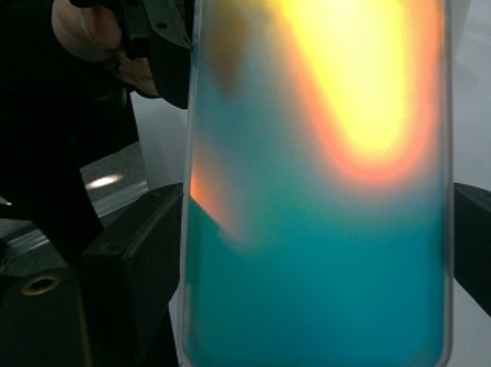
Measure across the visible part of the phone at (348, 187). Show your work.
Actual span: about 6.5 cm
Edge pixels: (185, 187), (452, 187)
Apparent span = 452 - 185 = 267 px
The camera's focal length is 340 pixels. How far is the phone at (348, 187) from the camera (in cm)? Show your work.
Distance = focal length * actual span / apparent span = 340 * 6.5 / 267 = 8.3 cm
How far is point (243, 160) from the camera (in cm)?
8.2
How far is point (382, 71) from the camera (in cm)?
8.5
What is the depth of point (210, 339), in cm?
7.7
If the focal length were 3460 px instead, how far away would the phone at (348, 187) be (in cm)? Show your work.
Distance = focal length * actual span / apparent span = 3460 * 6.5 / 267 = 84.2 cm
